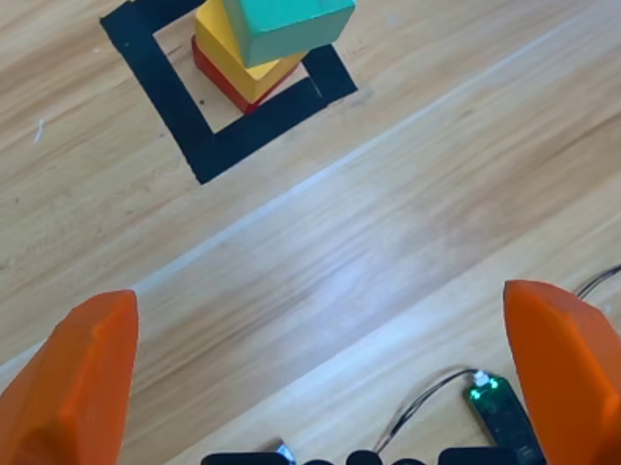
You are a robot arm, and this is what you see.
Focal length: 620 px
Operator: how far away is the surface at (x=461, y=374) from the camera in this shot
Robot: 0.351 m
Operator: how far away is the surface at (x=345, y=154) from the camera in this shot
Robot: 0.348 m
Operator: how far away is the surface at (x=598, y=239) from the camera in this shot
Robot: 0.367 m
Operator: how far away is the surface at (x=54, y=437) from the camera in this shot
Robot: 0.089 m
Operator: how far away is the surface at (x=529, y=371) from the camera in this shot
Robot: 0.125 m
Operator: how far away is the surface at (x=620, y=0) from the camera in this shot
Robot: 0.375 m
